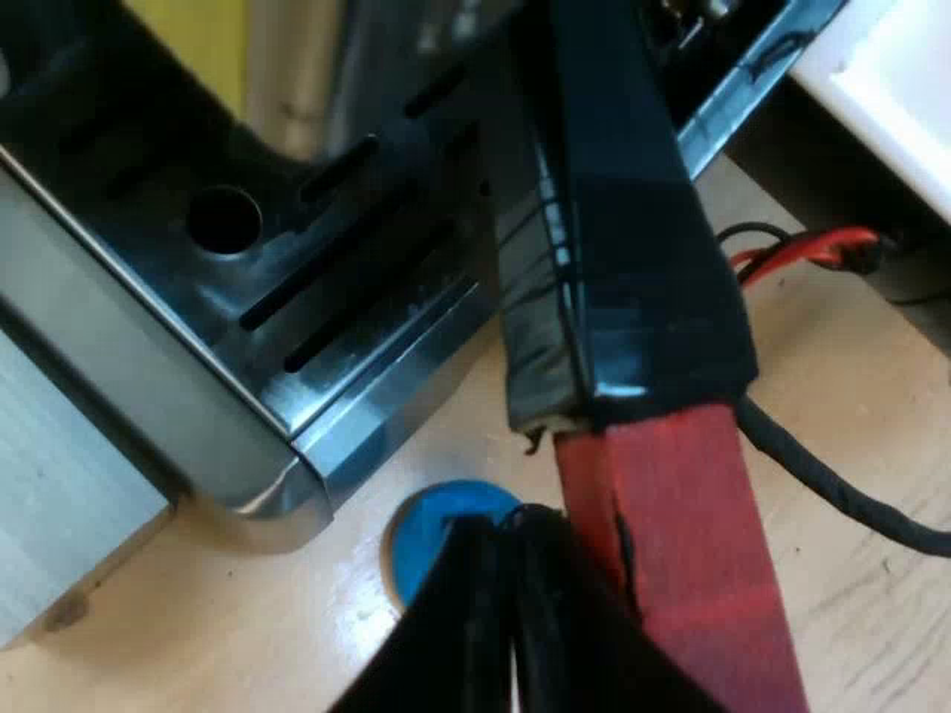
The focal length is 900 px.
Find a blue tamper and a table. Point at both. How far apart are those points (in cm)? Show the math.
Blue tamper: pixel (431, 528), depth ~ 27.7 cm
Table: pixel (847, 401), depth ~ 36.2 cm
Offset across the image ~ 16.5 cm
Depth offset = 36.2 - 27.7 = 8.5 cm
Straight-line distance = sqrt(offset across the image**2 + depth offset**2) = sqrt(16.5**2 + 8.5**2) = 18.6 cm
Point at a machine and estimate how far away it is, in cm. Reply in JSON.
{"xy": [179, 372], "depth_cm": 22.7}
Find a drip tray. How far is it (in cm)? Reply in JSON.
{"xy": [342, 282], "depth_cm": 24.5}
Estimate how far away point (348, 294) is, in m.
0.245
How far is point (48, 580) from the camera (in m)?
0.212
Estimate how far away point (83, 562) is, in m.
0.216
